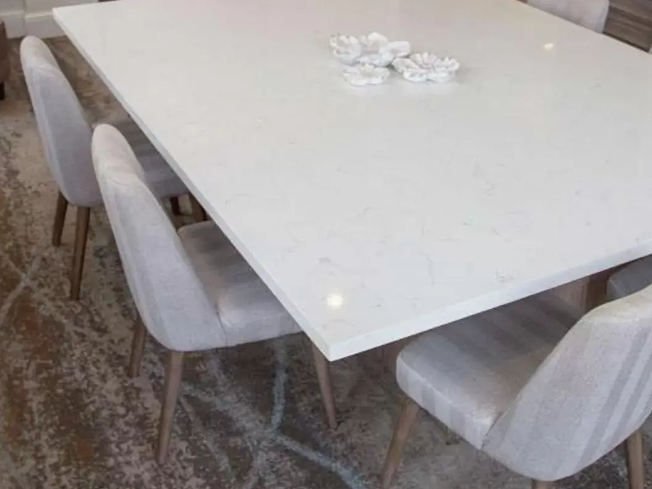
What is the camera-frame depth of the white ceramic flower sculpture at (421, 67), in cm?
261.3
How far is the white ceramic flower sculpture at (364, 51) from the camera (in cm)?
274.2
